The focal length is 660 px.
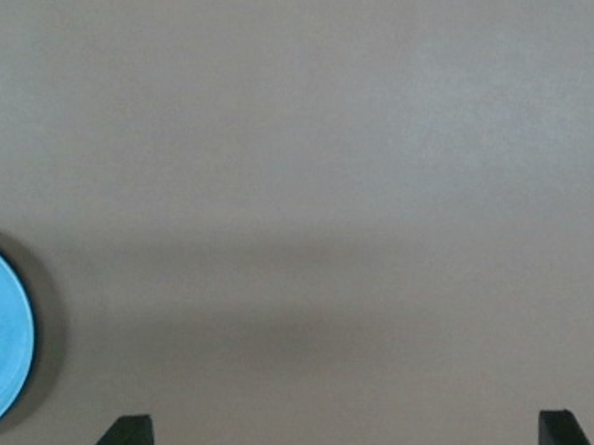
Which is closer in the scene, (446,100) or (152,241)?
(446,100)

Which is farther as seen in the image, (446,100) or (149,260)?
(149,260)

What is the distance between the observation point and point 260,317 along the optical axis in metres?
0.594

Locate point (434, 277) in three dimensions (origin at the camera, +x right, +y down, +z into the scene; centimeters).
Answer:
(12.2, 4.8, 56.9)

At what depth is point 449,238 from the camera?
56.5 centimetres

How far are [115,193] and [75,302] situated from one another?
104mm

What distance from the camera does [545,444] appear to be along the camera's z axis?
13.8 centimetres

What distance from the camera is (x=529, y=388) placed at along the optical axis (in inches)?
22.24

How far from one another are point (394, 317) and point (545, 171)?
18.6 cm

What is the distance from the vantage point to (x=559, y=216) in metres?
0.549

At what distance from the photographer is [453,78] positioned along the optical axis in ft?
1.814

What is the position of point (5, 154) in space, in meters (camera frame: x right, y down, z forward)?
(-0.254, -0.062, 0.616)

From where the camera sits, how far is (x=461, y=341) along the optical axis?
1.871 feet

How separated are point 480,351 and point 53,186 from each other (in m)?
0.405

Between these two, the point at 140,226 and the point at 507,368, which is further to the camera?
the point at 140,226

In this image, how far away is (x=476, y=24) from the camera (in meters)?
0.546

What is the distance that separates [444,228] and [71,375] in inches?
14.05

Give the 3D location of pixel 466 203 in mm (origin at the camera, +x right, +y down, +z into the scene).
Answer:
(149, -17, 560)

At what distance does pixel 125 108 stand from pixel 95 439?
0.297 metres

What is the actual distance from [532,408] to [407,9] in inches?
14.59

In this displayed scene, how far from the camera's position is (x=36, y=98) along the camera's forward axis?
60.8 centimetres
